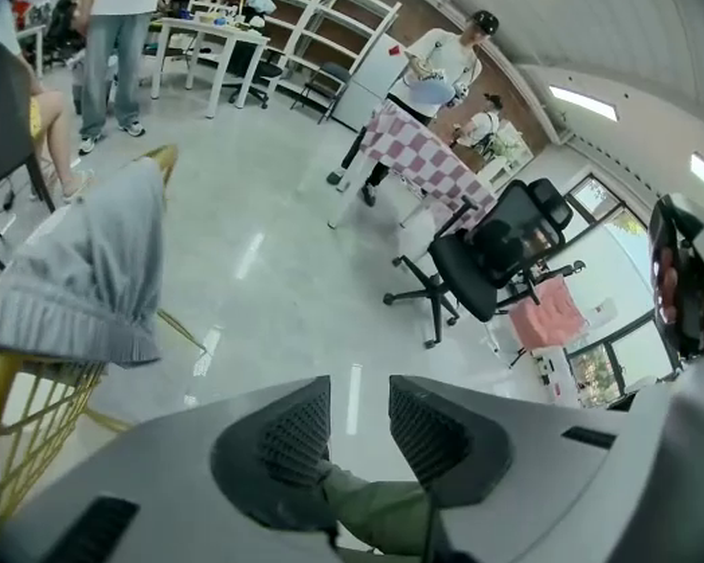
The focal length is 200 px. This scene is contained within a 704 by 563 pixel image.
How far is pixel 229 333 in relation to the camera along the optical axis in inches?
28.89

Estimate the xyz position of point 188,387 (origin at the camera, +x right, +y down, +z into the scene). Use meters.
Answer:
(-0.575, 0.370, 0.562)

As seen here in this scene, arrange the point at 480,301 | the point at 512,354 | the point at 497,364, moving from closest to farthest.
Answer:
the point at 480,301, the point at 497,364, the point at 512,354

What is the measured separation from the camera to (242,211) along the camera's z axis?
3.465 ft

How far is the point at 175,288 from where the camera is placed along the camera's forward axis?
2.275 feet

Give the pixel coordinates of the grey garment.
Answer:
[92,270]

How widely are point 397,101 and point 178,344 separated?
1899 mm

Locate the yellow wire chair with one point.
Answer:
(11, 413)

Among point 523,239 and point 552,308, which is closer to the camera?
point 523,239

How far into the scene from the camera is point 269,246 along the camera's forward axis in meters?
1.041

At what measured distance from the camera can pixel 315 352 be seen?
34.70 inches

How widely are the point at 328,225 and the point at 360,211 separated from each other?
1.460 feet

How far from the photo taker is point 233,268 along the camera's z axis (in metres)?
0.878

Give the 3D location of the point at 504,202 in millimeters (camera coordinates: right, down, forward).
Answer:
(987, -520, 1072)

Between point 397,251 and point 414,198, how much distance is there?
4.513 feet

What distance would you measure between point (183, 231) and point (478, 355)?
2213mm

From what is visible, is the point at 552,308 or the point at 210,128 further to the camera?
the point at 552,308

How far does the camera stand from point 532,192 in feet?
3.204

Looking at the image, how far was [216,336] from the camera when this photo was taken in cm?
70.4
